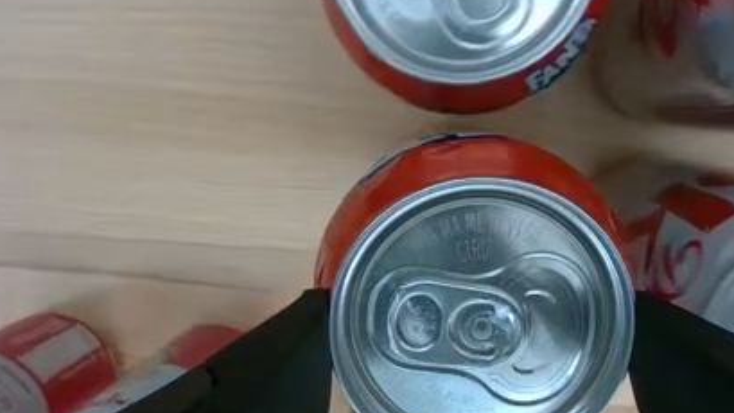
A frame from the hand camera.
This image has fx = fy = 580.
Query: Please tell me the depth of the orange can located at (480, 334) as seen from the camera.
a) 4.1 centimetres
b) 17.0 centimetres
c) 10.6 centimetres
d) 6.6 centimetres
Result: c)
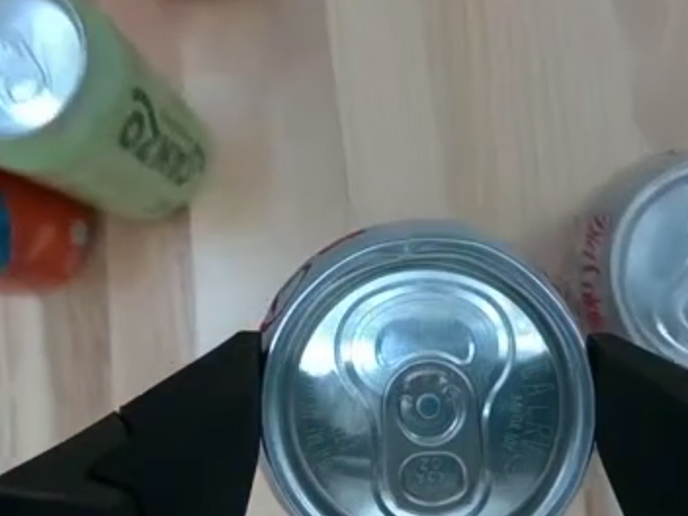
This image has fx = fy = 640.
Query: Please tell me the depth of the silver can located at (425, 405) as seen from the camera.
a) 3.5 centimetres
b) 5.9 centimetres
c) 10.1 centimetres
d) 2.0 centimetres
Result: c)
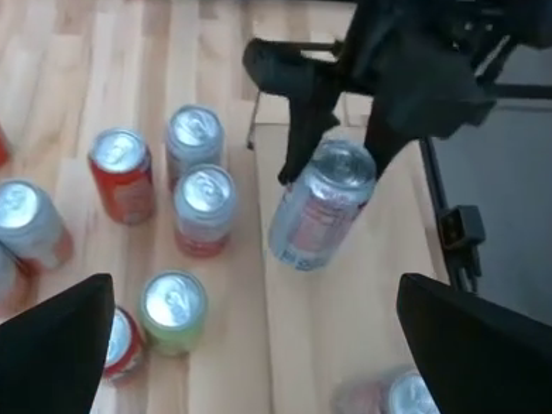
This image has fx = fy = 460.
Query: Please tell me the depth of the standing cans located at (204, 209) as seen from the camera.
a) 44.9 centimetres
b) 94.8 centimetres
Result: a)
